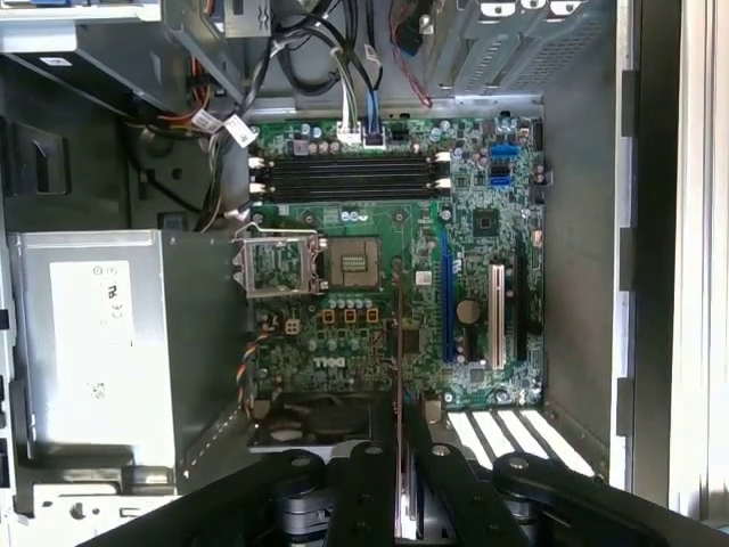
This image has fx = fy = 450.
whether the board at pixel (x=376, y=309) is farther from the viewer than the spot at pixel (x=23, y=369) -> Yes
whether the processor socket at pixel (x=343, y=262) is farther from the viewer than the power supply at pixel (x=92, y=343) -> Yes
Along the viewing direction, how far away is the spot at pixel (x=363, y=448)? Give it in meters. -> 0.114
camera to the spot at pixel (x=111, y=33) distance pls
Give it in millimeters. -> 258
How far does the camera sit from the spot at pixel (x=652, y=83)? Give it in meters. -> 0.213
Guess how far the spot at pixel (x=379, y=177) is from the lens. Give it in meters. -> 0.367
